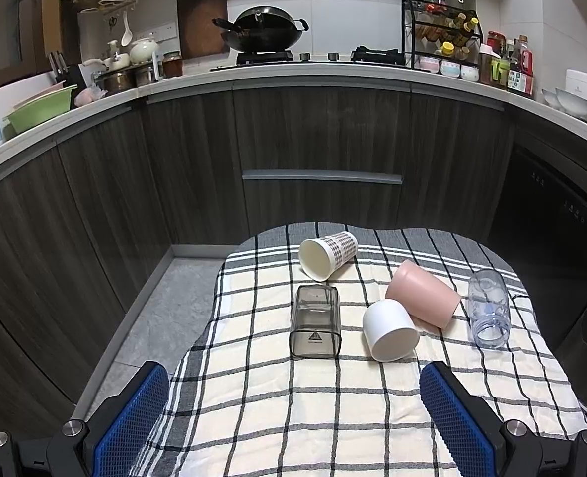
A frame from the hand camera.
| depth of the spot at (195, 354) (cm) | 39.9 |
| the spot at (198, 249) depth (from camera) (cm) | 136.1 |
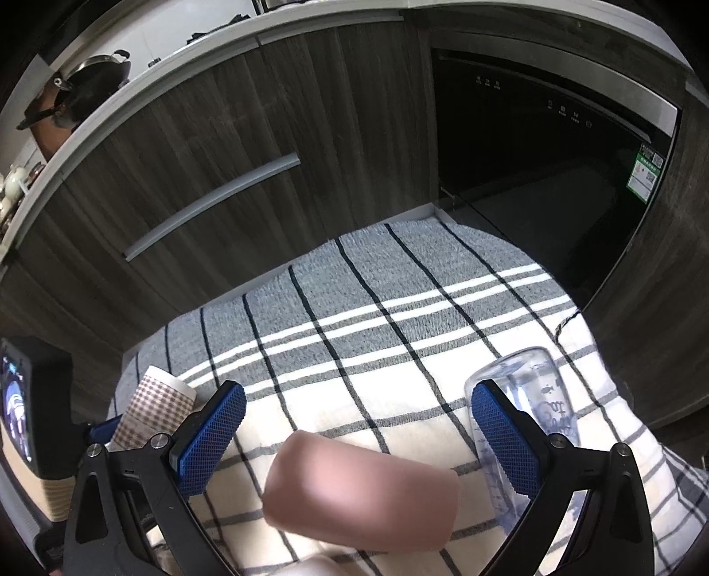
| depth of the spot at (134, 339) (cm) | 80.5 |
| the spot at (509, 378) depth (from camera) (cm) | 13.9 |
